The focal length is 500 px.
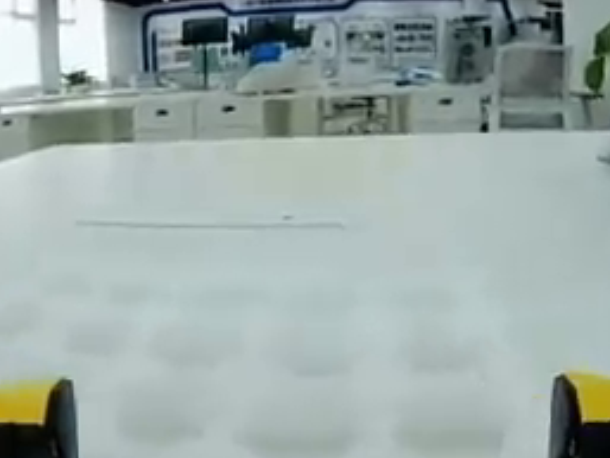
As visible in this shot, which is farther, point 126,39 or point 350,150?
point 126,39

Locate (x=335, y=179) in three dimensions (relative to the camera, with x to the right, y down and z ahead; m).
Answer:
(0.042, -0.067, 0.678)

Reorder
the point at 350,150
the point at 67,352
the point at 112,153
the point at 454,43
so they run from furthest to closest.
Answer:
1. the point at 454,43
2. the point at 112,153
3. the point at 350,150
4. the point at 67,352

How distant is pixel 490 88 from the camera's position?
2.815 meters

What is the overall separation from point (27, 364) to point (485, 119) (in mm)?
2806

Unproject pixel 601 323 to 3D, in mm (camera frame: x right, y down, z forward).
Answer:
(179, 64, 265)

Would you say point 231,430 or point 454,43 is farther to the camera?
point 454,43

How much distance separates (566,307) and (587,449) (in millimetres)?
249

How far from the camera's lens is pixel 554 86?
2.676 m

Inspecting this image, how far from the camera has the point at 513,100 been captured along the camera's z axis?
2.691 meters

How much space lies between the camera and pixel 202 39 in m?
5.173

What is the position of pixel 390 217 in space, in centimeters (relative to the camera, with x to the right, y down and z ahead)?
(8.6, -1.1, 50.1)

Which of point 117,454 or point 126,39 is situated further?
point 126,39

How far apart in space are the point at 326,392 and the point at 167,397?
0.207ft

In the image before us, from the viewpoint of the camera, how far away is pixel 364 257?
1.332ft

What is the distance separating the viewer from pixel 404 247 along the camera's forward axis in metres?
0.419

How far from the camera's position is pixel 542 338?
0.866ft

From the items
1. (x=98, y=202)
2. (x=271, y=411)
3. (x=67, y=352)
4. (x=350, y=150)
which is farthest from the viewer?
(x=350, y=150)

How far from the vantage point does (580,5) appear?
312.1 centimetres

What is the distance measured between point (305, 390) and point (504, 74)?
9.802 ft

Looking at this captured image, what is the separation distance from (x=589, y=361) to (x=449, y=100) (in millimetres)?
2584

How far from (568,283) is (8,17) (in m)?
6.093

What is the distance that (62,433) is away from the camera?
0.299ft
